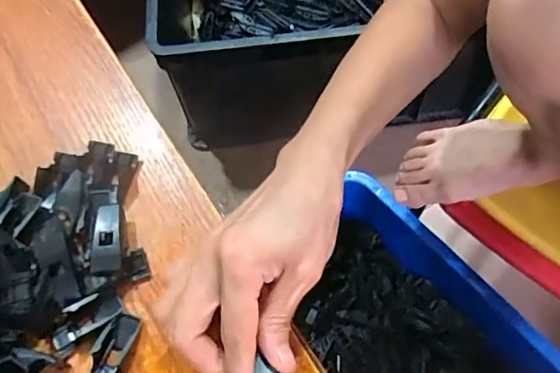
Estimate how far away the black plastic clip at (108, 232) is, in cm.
32.0
